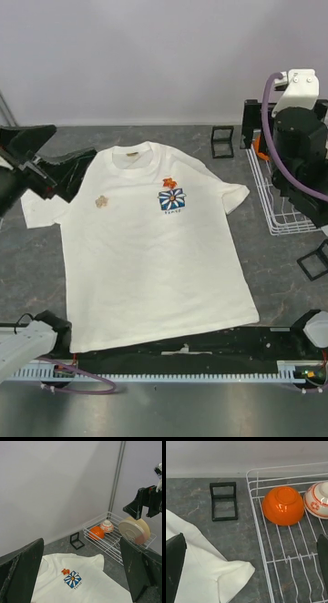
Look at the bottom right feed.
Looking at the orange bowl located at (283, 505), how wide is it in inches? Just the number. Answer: 4.3
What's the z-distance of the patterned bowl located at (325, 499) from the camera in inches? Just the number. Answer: 24.0
